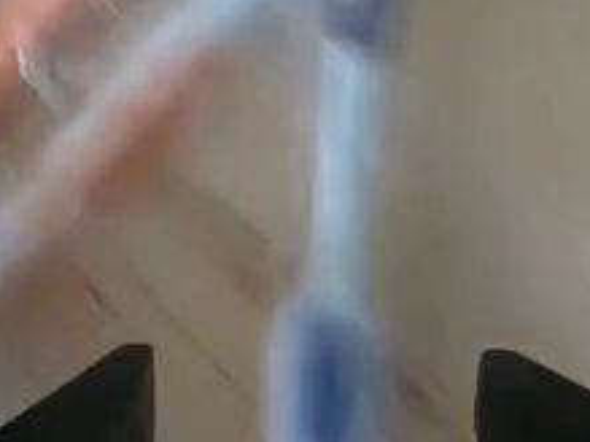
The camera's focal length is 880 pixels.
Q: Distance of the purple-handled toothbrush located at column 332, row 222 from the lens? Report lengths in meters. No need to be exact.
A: Close to 0.14 m.
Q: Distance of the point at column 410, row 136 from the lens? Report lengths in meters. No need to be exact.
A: 0.14 m, roughly.
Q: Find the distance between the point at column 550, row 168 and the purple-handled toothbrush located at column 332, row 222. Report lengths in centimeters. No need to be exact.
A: Just about 4 cm.
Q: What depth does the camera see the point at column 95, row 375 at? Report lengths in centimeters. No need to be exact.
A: Estimated at 9 cm.
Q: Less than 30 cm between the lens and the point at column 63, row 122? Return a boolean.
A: true
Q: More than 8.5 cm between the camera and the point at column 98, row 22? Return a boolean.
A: true
